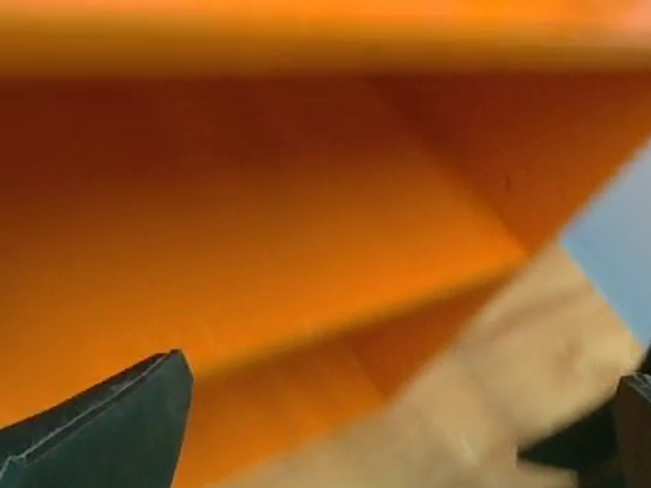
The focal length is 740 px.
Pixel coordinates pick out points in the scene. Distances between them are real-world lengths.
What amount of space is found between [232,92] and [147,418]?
0.273 meters

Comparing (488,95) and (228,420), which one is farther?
(228,420)

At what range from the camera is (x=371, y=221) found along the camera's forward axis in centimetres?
36.6

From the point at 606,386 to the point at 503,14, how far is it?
1.805ft

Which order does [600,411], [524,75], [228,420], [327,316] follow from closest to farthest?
[327,316]
[524,75]
[600,411]
[228,420]

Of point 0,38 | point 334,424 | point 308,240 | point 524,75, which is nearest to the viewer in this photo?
point 0,38

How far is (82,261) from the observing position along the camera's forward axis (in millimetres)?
280

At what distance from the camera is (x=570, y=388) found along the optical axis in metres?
0.641

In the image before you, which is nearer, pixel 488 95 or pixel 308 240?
pixel 308 240

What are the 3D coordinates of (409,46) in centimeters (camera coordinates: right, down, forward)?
(2.0, -4.7, 18.1)

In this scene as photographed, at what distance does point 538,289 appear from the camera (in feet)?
2.339

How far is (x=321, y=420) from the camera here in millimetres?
500

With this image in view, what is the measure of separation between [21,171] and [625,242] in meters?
0.679

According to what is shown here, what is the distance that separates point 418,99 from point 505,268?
119mm

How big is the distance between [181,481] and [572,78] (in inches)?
12.26

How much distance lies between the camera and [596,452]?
1.414 feet

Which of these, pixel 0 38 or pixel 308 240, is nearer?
pixel 0 38

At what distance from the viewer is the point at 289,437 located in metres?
0.481

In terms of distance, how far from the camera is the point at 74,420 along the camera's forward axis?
0.111 m

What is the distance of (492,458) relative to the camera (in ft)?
1.817

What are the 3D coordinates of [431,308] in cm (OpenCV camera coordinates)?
(7.0, 4.2, 48.0)

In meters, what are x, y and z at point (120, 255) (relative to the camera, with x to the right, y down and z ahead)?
(-0.077, 0.005, 0.289)

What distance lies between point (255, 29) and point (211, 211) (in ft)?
0.589
